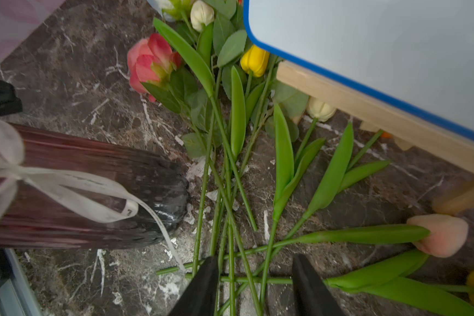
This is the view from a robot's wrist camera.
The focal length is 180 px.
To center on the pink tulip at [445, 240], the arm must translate right.
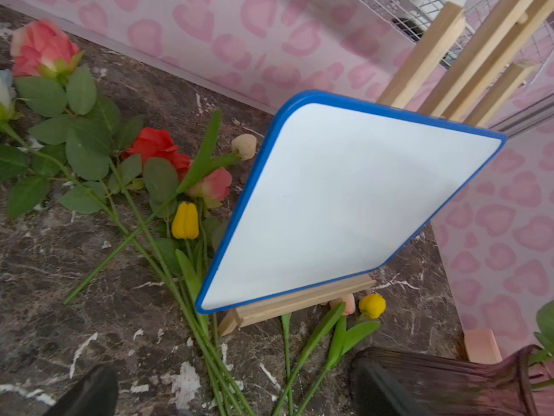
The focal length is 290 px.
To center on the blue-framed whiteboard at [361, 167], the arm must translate right.
